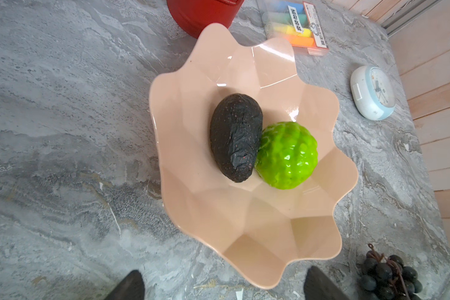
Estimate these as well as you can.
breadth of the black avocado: 0.057 m
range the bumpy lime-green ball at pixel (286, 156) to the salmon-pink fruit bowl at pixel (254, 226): 0.081 m
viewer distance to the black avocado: 0.212 m
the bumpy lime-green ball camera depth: 0.225 m
